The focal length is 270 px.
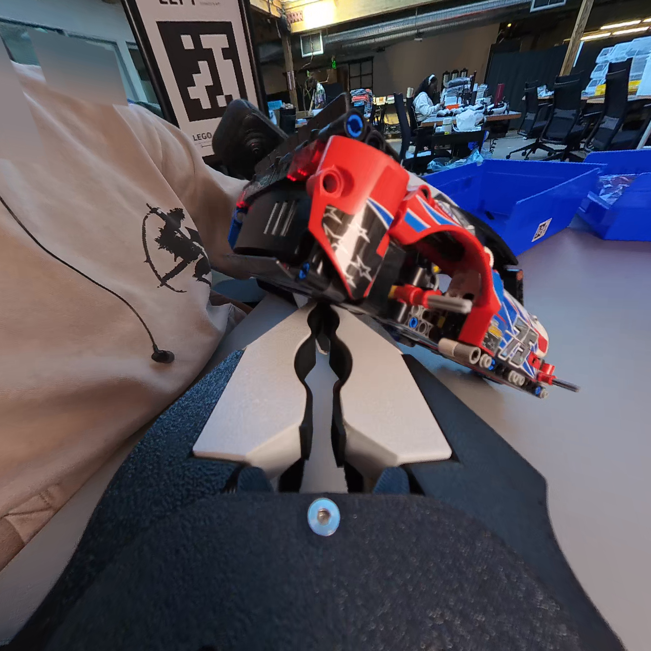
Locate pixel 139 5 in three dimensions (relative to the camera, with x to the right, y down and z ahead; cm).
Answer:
(-33.0, -56.9, 48.6)

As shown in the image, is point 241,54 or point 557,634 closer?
point 557,634

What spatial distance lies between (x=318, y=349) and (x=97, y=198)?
0.275m

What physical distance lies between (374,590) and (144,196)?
41.2 centimetres

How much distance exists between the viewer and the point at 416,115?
404.9 centimetres

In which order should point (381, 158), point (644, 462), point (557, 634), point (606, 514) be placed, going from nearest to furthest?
point (557, 634) < point (381, 158) < point (606, 514) < point (644, 462)

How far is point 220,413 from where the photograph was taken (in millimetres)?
73

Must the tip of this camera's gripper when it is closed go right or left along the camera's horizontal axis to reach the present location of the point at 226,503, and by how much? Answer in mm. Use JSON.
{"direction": "left", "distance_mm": 19}

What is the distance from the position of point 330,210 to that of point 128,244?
0.294 meters

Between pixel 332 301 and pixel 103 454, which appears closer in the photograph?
pixel 332 301

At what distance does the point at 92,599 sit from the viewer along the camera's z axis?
0.134 feet

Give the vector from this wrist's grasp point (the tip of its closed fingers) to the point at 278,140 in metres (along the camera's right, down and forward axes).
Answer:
(-0.036, -0.128, 0.058)

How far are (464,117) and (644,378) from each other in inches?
104.81

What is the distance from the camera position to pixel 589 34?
15.363ft

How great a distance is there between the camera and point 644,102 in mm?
2456

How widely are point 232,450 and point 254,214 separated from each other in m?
0.101

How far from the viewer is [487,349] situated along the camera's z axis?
144mm

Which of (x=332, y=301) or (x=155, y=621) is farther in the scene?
(x=332, y=301)

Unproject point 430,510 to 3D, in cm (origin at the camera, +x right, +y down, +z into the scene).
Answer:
(1.9, 3.4, 5.0)

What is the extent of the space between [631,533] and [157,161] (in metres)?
0.553

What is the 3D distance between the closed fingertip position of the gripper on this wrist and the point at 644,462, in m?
0.248

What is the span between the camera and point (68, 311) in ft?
0.749

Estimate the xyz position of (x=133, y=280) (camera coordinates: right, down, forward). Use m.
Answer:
(-0.199, -0.046, 0.283)

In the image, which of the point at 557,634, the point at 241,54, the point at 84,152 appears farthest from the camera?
the point at 241,54

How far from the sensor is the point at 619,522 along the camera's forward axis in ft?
0.538

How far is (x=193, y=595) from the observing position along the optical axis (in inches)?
1.60

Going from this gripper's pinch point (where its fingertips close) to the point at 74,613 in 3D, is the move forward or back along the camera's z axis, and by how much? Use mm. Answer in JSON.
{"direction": "back", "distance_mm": 112}
